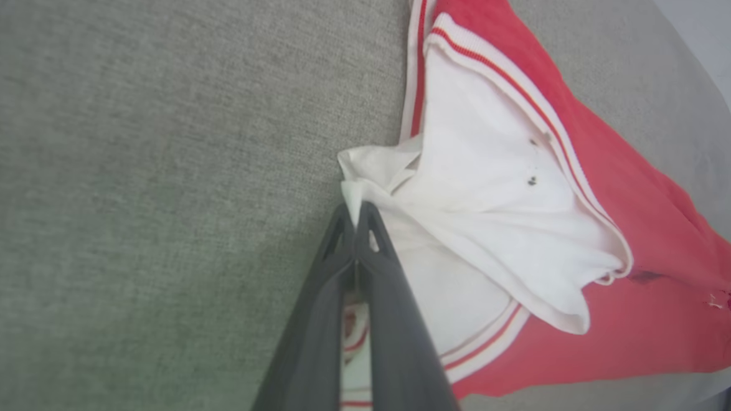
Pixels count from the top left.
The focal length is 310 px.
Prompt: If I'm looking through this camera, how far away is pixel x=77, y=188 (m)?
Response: About 0.087 meters

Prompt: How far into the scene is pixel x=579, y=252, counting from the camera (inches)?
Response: About 6.4 inches

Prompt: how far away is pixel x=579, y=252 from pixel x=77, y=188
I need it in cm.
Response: About 21.5 centimeters

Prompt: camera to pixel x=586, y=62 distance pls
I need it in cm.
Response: About 19.7 centimeters

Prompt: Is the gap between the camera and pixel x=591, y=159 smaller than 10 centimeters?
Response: No

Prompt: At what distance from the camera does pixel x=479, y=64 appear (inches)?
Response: About 5.0 inches

